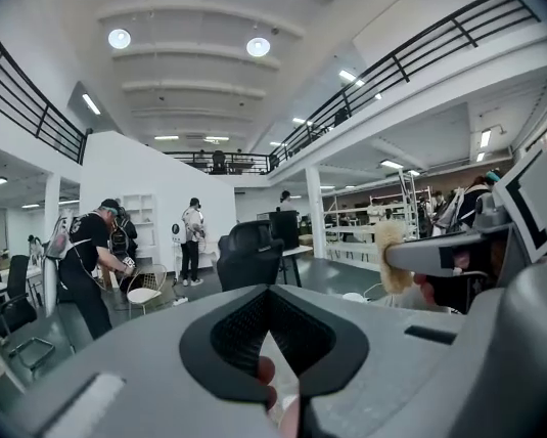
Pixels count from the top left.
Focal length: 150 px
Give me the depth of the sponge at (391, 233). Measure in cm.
around 15.4 cm

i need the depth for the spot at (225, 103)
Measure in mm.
around 4424 mm

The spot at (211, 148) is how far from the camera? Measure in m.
around 5.286 m

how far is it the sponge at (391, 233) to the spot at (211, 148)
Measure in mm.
around 6314 mm

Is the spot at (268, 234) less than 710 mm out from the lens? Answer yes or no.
no

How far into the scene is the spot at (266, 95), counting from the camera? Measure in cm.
around 440.5 cm

